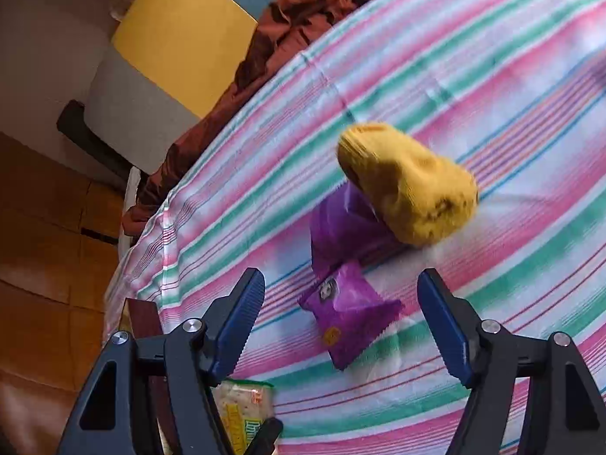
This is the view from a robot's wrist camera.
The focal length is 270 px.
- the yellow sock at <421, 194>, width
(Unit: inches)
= 1.7
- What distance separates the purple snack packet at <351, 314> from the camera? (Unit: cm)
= 14.4
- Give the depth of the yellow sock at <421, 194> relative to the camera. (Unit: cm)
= 12.4
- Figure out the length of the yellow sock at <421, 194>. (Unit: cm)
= 7.9
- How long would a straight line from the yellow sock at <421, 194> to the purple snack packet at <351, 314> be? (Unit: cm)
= 7.9
